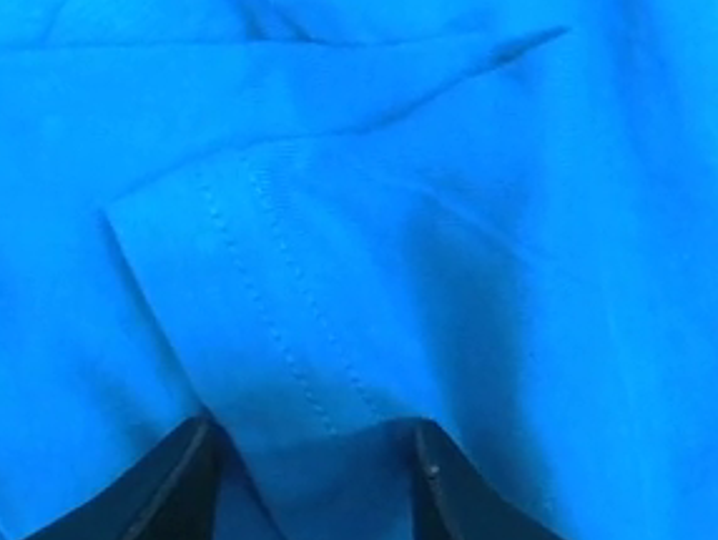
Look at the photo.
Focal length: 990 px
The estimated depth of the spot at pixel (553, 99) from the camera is 15 cm.
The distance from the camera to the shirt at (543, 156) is 15 cm.
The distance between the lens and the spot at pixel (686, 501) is 15 cm.
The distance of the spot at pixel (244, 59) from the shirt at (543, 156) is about 5 cm.
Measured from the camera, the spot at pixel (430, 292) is 15 cm away.
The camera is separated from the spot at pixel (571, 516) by 15 cm.
